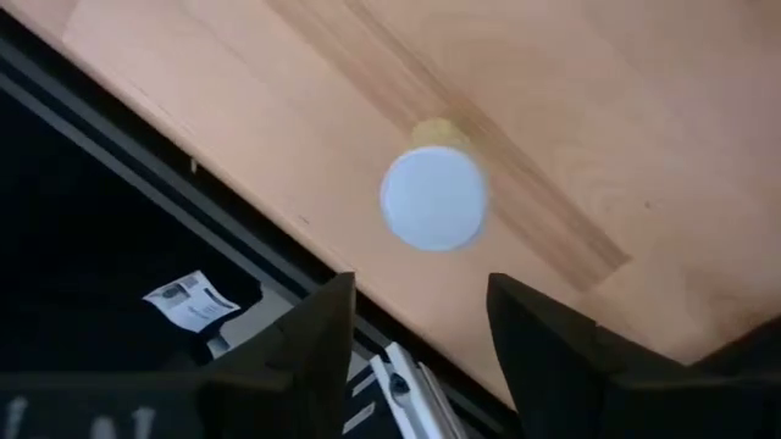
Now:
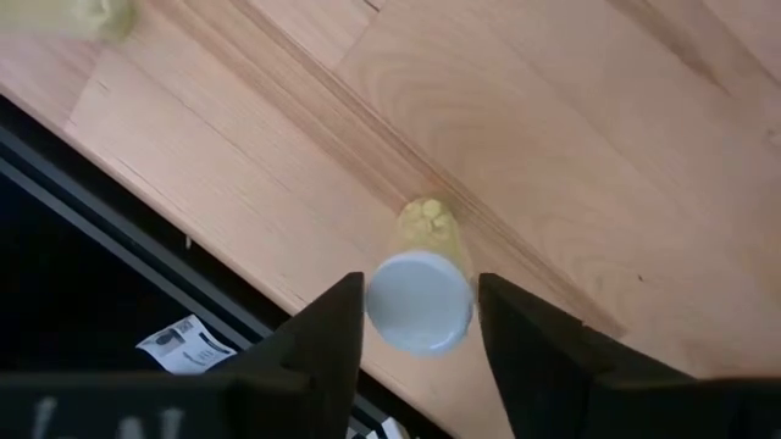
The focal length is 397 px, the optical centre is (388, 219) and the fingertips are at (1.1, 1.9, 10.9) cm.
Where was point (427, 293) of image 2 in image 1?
[444, 184]
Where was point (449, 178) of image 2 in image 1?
[461, 97]
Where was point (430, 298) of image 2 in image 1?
[446, 189]
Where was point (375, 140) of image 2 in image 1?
[386, 55]
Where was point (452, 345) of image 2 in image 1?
[463, 250]
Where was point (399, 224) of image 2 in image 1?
[410, 143]
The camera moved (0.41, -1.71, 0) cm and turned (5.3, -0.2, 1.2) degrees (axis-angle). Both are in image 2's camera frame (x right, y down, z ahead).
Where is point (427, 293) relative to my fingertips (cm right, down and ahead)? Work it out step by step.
In image 1: (444, 184)
Lens distortion: small
With the camera's turn undone = (444, 184) rotated by (-5.3, 0.2, -1.2) degrees = (445, 220)
Parallax in y = 220 − 293 = -73 px
Pixels from centre = 220 − 219 = 1 px
Depth = (focal length × move down − pixels from centre × move ahead) / parallax = (397 × (-1.71) − 1 × 0) / (-73) = (-678.87 − 0) / (-73) = -678.87 / (-73) = 9.3 cm
Right of the camera = (x − centre x) × depth / focal length = (427 − 388) × 9.3 / 397 = 0.9 cm
Down from the camera = (y − centre y) × depth / focal length = (293 − 219) × 9.3 / 397 = 1.7 cm
From the fingertips = (right, down, depth) − fingertips = (0.9, 1.7, 9.3) − (1.1, 1.9, 10.9) = (-0.2, -0.2, -1.6) cm
If I closed now, would that point be between the fingertips? yes
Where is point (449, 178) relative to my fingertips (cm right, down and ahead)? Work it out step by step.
In image 1: (461, 97)
Lens distortion: small
With the camera's turn undone = (461, 97) rotated by (-5.3, 0.2, -1.2) degrees = (459, 135)
Parallax in y = 135 − 178 = -43 px
Pixels from centre = 135 − 219 = -84 px
Depth = (focal length × move down − pixels from centre × move ahead) / parallax = (397 × (-1.71) − (-84) × 0) / (-43) = (-678.87 − 0) / (-43) = -678.87 / (-43) = 15.8 cm
Right of the camera = (x − centre x) × depth / focal length = (449 − 388) × 15.8 / 397 = 2.4 cm
Down from the camera = (y − centre y) × depth / focal length = (178 − 219) × 15.8 / 397 = -1.6 cm
From the fingertips = (right, down, depth) − fingertips = (2.4, -1.6, 15.8) − (1.1, 1.9, 10.9) = (1.3, -3.5, 4.9) cm
If I closed now, would that point be between the fingertips? no
